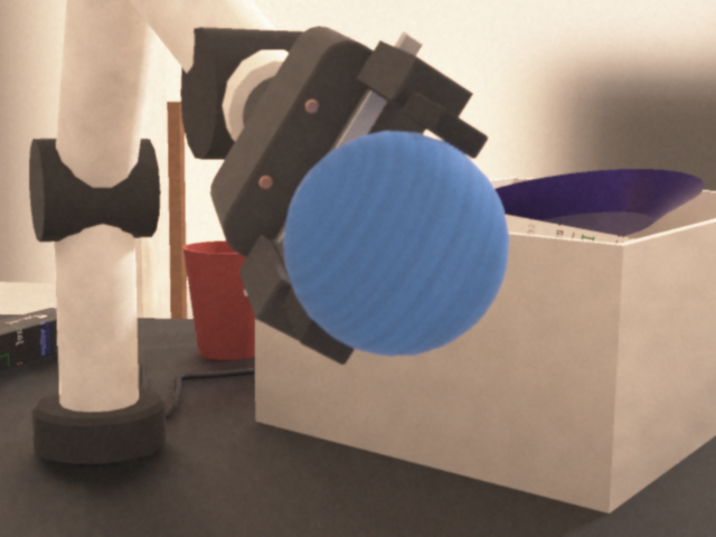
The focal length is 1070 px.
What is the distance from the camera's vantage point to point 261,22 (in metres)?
0.586

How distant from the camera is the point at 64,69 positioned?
2.226 feet

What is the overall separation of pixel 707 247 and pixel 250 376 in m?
0.426

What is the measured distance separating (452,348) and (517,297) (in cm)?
6.4

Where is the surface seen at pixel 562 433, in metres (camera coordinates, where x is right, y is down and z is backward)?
(0.131, 0.106, -0.684)

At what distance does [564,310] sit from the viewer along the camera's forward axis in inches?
26.48

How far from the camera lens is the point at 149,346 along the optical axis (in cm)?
109.0

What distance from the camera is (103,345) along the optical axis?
0.747 meters

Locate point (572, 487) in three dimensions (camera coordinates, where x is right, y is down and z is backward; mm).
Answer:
(137, 140, -685)

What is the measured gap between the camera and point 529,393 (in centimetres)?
69.5

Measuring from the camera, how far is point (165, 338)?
112.4 cm

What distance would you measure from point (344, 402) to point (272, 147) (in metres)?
0.409

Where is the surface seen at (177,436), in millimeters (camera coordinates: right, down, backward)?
(-136, 127, -810)

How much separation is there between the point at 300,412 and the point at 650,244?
11.71 inches

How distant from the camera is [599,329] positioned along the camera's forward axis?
66.0 cm

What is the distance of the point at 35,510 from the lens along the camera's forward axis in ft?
2.190

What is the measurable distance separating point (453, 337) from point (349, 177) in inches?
2.20
